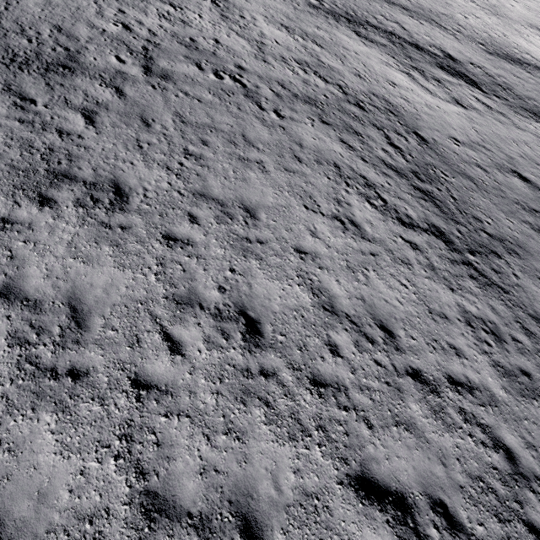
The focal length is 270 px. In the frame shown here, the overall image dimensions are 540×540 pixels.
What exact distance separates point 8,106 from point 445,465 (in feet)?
56.2

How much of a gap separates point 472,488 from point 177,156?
509 inches

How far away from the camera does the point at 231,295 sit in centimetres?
756

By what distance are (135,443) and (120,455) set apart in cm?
29

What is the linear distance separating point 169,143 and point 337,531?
12301 mm

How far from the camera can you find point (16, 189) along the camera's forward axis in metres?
7.79

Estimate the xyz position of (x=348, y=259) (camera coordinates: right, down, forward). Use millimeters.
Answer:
(2721, -364, 9312)

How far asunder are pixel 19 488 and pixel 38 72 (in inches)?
557

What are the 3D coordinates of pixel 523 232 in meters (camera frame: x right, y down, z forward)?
(12.02, -1.78, 12.80)

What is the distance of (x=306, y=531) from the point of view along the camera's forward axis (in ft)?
16.9

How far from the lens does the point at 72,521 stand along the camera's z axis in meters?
4.56

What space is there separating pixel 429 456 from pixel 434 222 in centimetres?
893

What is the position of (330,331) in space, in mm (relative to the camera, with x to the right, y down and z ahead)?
(1710, 1734, 7652)

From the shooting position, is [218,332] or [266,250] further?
[266,250]

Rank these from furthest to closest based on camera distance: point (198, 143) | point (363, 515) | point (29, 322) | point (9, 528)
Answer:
point (198, 143)
point (29, 322)
point (363, 515)
point (9, 528)

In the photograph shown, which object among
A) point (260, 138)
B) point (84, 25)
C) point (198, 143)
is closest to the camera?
point (198, 143)

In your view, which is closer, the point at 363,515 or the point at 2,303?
the point at 363,515

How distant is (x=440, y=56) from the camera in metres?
26.2

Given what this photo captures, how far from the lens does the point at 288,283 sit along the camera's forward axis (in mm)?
8203

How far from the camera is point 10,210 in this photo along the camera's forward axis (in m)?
7.40

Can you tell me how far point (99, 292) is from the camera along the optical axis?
6.78 metres

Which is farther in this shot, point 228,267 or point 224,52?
point 224,52

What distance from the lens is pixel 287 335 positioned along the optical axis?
287 inches
